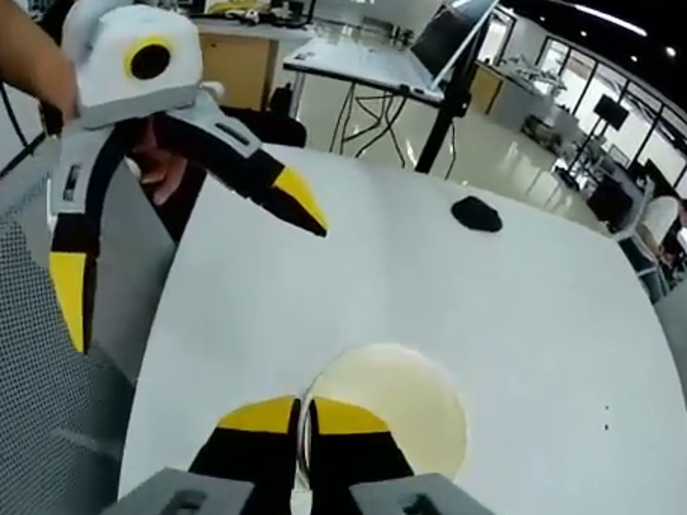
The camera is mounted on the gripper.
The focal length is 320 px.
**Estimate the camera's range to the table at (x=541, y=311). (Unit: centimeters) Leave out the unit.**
42

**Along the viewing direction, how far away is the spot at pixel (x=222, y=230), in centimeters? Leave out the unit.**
35

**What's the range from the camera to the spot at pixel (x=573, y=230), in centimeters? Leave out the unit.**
68

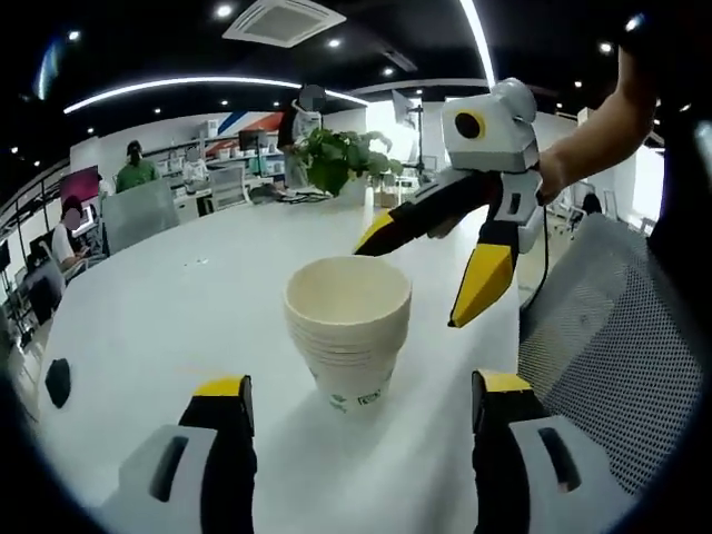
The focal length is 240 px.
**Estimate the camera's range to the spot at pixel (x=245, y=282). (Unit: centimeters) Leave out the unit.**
36

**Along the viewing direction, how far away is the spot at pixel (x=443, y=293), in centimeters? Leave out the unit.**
32

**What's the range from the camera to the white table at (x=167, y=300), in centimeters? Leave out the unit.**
30

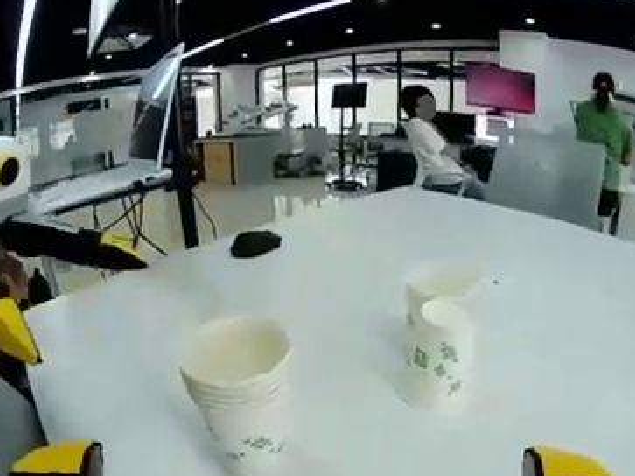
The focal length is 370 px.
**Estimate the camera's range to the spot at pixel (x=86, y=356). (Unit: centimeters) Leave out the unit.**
36

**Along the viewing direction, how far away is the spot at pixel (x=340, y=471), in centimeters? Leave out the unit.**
24

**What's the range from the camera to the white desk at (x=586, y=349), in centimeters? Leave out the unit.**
36

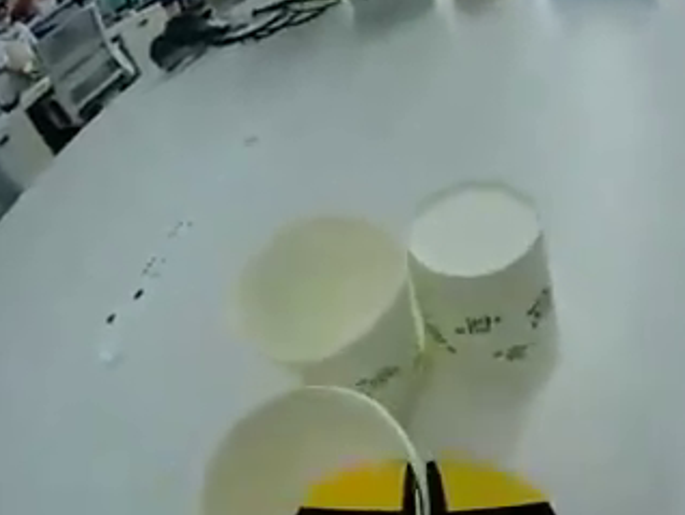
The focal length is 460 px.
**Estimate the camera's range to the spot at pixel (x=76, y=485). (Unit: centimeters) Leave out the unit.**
25

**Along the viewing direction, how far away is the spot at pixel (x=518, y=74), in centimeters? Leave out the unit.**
39

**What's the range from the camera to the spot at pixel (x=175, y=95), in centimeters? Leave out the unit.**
70

